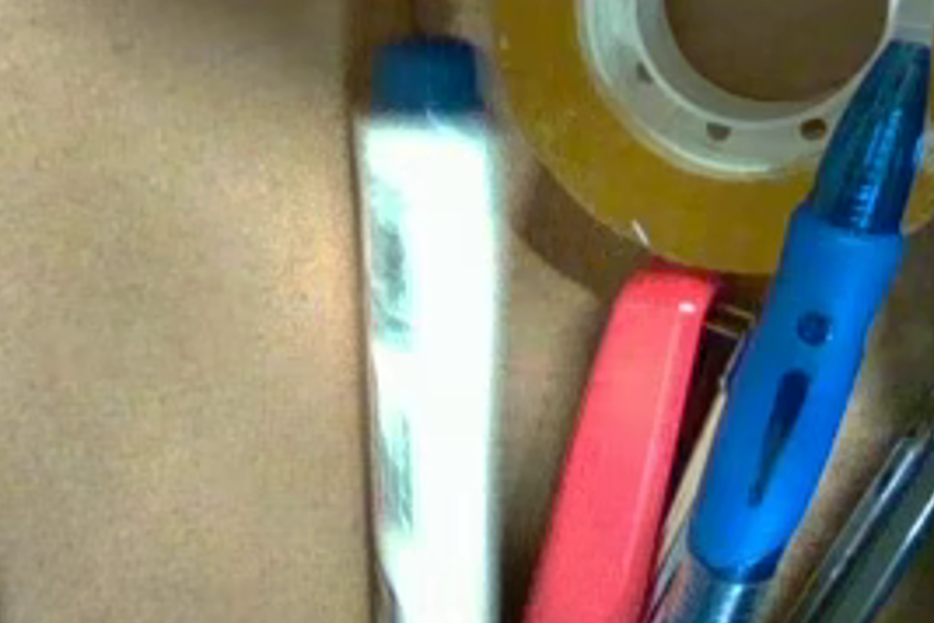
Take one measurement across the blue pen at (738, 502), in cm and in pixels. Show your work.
True span ~ 1.1 cm
Edges: (700, 489), (800, 523)
Apparent span = sqrt((800 - 700)**2 + (523 - 489)**2) = 106 px
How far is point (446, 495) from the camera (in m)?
0.140
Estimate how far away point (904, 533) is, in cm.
13.5
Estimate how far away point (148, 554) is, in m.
0.112
